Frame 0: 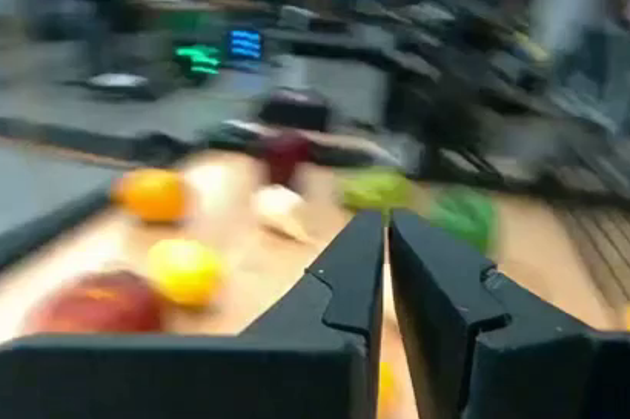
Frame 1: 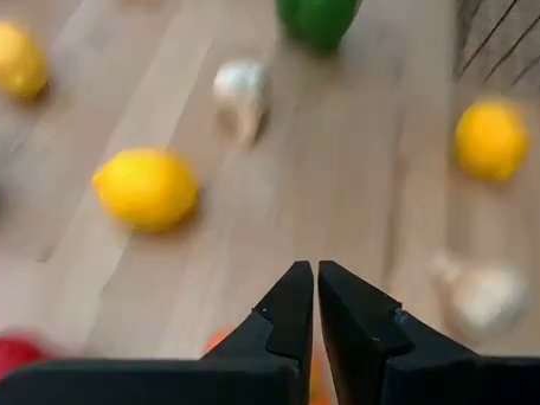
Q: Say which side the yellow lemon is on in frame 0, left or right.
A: left
